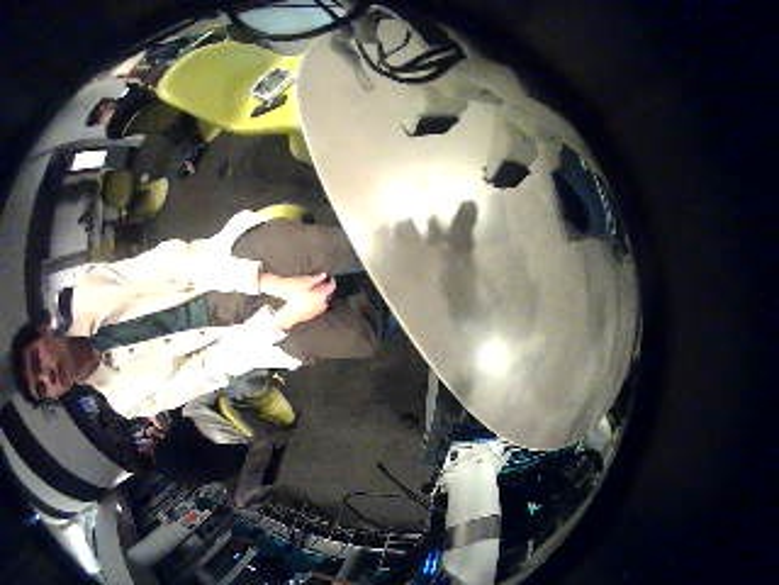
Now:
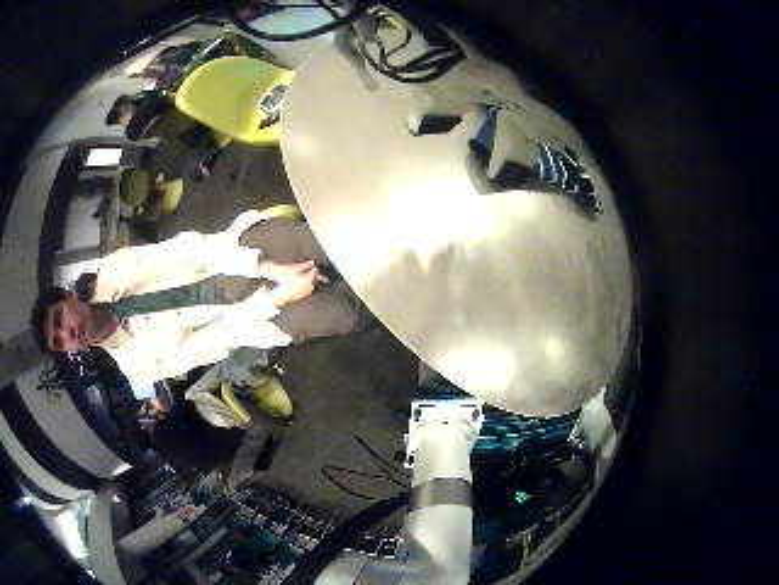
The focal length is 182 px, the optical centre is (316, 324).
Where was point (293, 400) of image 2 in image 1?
[294, 408]
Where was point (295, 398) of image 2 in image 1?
[297, 405]
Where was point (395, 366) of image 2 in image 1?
[402, 373]
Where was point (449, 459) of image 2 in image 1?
[483, 498]
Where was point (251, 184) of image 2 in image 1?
[243, 181]
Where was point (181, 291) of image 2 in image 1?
[168, 314]
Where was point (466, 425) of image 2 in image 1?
[496, 460]
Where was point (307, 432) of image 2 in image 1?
[312, 439]
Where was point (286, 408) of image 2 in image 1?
[287, 415]
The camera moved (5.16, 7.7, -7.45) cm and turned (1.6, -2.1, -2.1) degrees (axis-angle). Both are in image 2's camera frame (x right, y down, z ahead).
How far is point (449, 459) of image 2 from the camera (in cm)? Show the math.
In image 1: (483, 498)
Lens distortion: too large to triangulate
Estimated depth ≈ 18.2 cm
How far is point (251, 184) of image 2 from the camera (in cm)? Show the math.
In image 1: (243, 181)
Lens distortion: too large to triangulate
Estimated depth ≈ 115.2 cm
